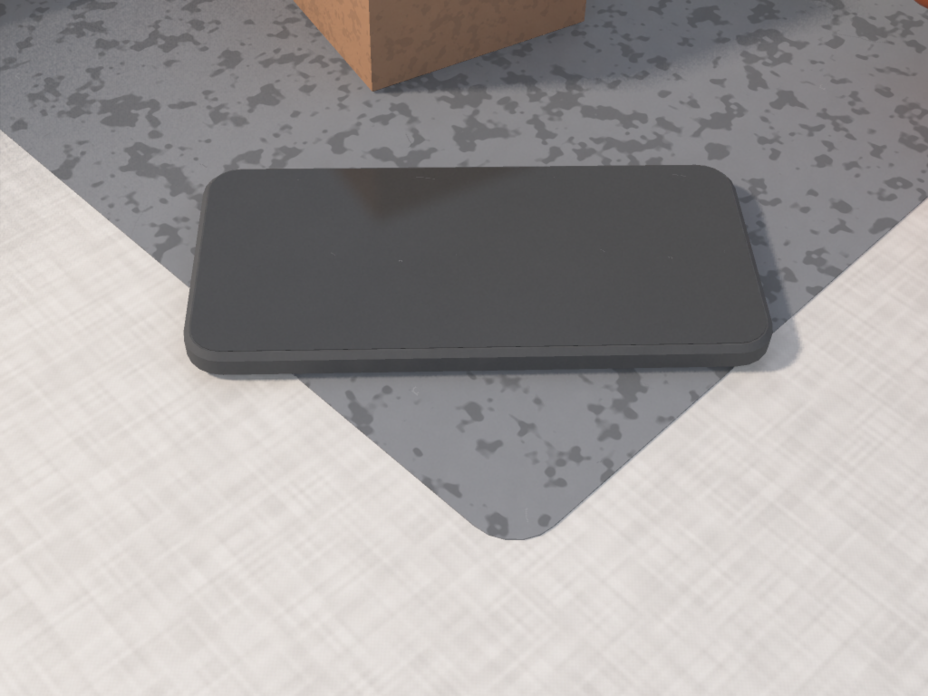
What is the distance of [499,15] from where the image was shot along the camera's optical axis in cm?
40.2

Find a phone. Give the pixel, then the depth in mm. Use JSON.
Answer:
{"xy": [473, 270], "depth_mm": 334}

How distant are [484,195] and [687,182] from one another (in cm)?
5.8

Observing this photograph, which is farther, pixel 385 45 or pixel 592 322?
pixel 385 45

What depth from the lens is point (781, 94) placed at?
40.0cm

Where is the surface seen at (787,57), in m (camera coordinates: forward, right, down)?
(0.414, 0.105, -0.094)

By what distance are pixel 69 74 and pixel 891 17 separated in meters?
0.270

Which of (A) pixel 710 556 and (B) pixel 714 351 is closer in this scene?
(A) pixel 710 556

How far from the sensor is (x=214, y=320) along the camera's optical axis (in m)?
0.320

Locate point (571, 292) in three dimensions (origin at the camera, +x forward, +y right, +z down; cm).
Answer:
(32.9, 2.8, -1.4)

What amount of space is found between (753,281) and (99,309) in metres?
0.171

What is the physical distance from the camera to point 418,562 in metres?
0.285

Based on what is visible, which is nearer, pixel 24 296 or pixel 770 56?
pixel 24 296

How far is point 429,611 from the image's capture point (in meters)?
0.277

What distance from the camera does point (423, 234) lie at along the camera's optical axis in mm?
343

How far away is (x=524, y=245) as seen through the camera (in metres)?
0.341

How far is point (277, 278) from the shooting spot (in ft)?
1.084

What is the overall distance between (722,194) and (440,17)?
104 mm
